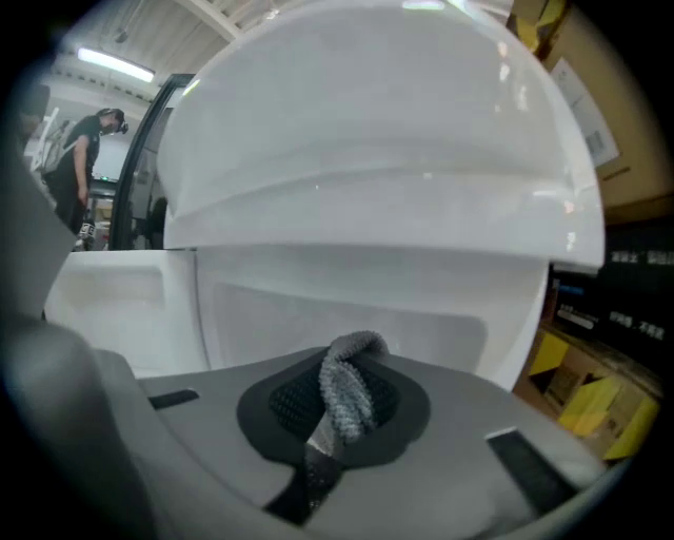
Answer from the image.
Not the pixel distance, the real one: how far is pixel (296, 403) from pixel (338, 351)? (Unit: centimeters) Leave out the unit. 3.6
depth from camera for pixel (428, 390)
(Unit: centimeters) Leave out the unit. 4.9
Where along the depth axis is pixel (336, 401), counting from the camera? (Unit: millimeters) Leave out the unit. 71
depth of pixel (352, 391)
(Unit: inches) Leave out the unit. 2.9
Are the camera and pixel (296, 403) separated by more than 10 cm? no
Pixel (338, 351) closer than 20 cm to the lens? yes
